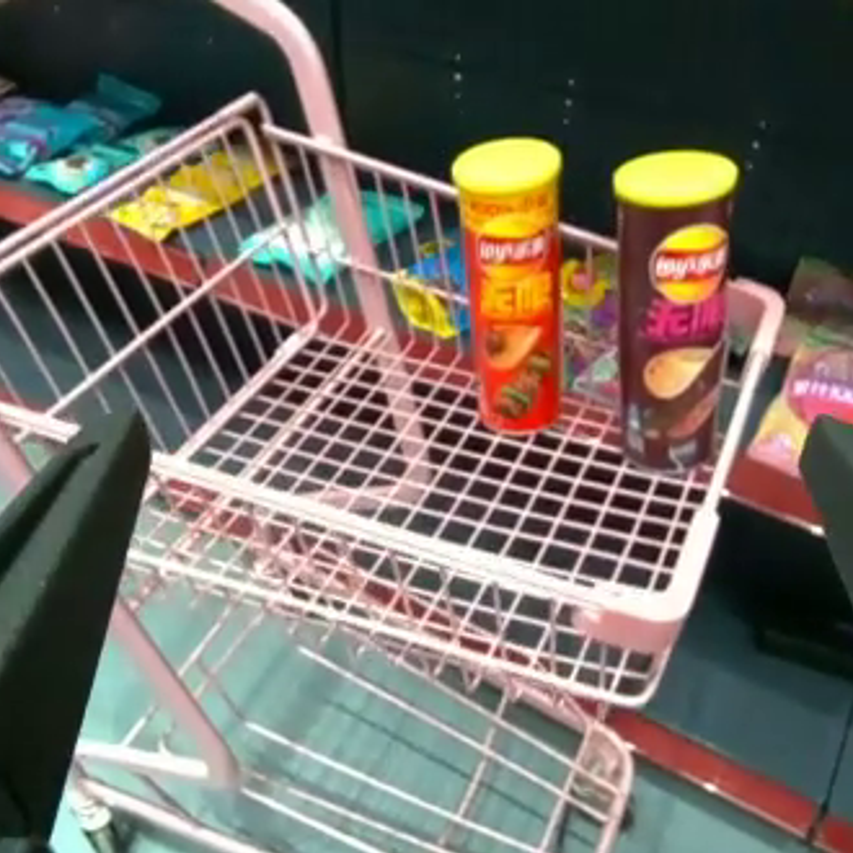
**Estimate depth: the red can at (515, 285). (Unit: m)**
From the lens, the red can at (515, 285) is about 0.570 m away.

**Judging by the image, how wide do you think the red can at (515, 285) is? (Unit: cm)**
The width across the red can at (515, 285) works out to 6.2 cm.

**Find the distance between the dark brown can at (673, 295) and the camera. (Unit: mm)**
Seen from the camera, the dark brown can at (673, 295) lies at a depth of 509 mm.

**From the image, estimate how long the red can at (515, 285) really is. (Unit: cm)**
At its longest, the red can at (515, 285) measures roughly 21.0 cm.

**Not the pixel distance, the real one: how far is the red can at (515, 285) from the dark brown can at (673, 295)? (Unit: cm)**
The straight-line distance between the red can at (515, 285) and the dark brown can at (673, 295) is 10.9 cm.

